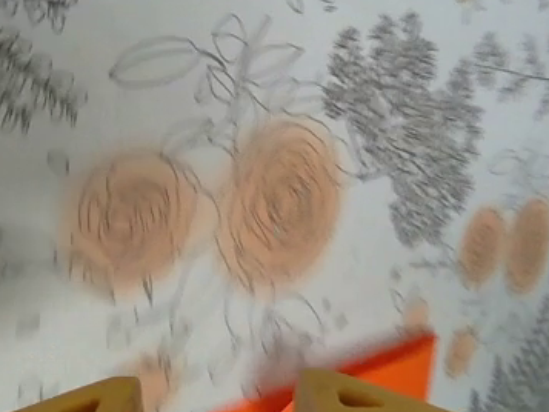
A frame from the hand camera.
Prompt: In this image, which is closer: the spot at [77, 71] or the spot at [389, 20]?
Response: The spot at [77, 71]

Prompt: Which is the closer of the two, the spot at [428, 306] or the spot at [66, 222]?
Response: The spot at [66, 222]

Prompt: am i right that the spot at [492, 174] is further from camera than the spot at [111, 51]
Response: Yes

